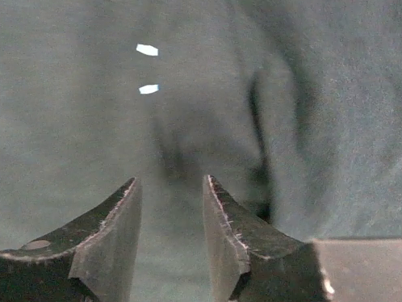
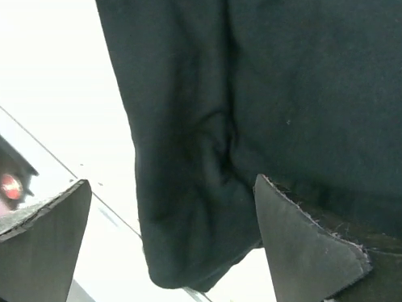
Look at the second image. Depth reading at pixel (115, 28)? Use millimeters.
182 mm
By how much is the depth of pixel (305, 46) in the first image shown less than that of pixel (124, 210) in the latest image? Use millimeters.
138 mm
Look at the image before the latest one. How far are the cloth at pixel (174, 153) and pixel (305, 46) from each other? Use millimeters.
85 mm
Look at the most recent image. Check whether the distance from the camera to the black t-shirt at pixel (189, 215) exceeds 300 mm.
no
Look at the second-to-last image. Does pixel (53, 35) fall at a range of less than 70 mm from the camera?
no
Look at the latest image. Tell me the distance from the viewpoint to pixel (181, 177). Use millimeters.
210 mm
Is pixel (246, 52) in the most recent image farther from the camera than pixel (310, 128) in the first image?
yes
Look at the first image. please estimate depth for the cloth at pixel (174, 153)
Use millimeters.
177 mm
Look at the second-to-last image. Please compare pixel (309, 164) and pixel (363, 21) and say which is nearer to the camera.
pixel (363, 21)
